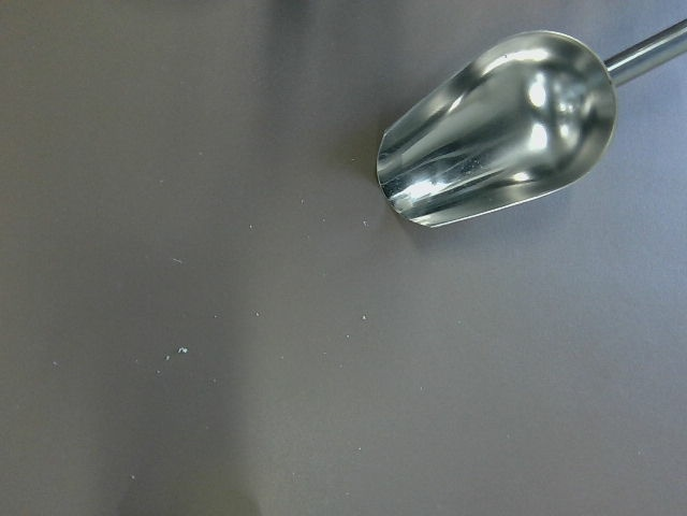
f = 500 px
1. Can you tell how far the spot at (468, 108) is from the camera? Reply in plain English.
Somewhere near 306 millimeters.
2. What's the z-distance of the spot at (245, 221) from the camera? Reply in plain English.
319 millimeters from the camera.
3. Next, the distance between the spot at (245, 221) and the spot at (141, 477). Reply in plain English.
175 millimeters
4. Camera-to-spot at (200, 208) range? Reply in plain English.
That's 317 millimeters.
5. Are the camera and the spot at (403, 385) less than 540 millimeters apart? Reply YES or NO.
YES
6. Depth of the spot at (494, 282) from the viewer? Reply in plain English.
Its depth is about 335 millimeters.
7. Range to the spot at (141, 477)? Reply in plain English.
It's about 314 millimeters away.
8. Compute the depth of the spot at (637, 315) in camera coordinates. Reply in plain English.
I'd say 344 millimeters.
